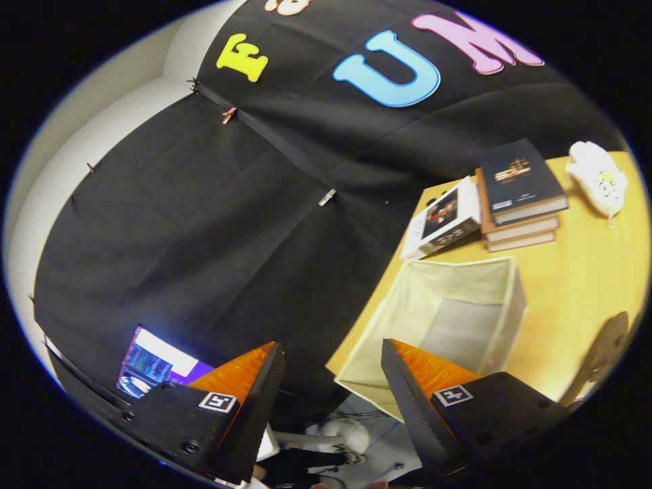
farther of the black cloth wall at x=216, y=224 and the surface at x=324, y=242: the surface at x=324, y=242
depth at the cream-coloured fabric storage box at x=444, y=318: 36.9 cm
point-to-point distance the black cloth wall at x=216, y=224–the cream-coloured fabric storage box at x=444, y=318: 83.8 cm
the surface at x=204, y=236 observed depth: 77.9 cm
